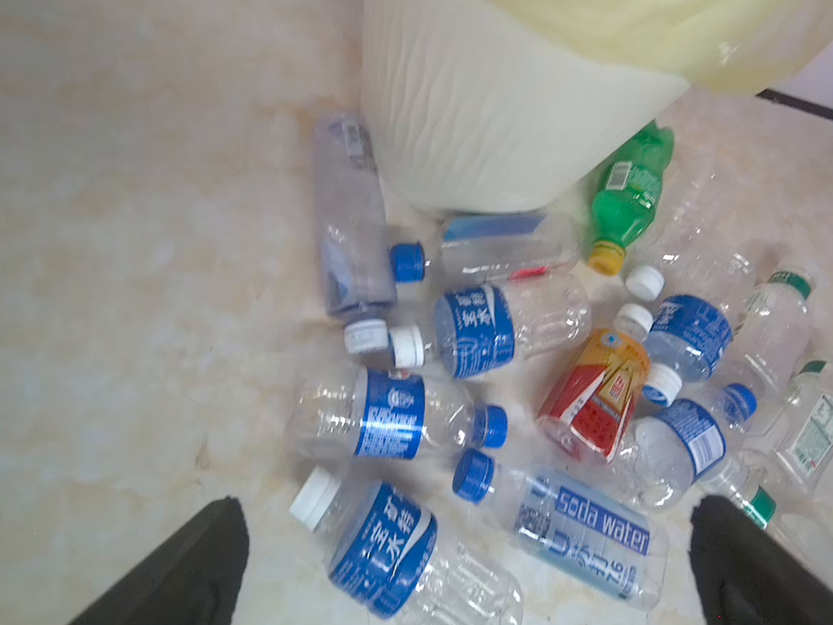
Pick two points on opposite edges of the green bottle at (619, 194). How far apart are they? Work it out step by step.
Physical size ≈ 5.6 cm
Endpoints: (599, 186), (655, 208)
Size in pixels = √((655 - 599)² + (208 - 186)²) = 60 px
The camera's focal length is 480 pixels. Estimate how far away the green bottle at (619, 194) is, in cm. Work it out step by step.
Distance from the camera = focal length × physical size / size in pixels = 480 × 5.6 / 60 = 44.8 cm
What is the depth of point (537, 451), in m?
0.399
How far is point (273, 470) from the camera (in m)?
0.339
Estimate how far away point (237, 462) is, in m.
0.334
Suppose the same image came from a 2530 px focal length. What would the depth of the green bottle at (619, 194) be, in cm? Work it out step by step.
Distance from the camera = focal length × physical size / size in pixels = 2530 × 5.6 / 60 = 236.1 cm
